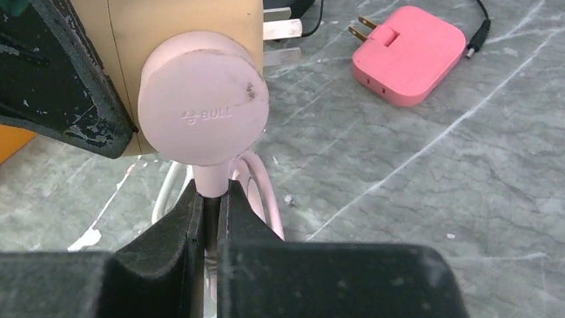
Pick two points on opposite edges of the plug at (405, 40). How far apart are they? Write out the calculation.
Real size: about 6.7 cm
Opposite edges: (373, 92), (424, 11)
Size in the image = sqrt((424 - 373)^2 + (92 - 11)^2) = 96 px
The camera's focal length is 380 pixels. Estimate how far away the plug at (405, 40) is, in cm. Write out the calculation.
Distance = focal length * real size / size in the image = 380 * 6.7 / 96 = 26.5 cm
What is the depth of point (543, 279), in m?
0.20
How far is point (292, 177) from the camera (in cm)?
25.8
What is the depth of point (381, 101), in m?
0.26
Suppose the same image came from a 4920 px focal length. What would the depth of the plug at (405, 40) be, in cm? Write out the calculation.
Distance = focal length * real size / size in the image = 4920 * 6.7 / 96 = 343.4 cm
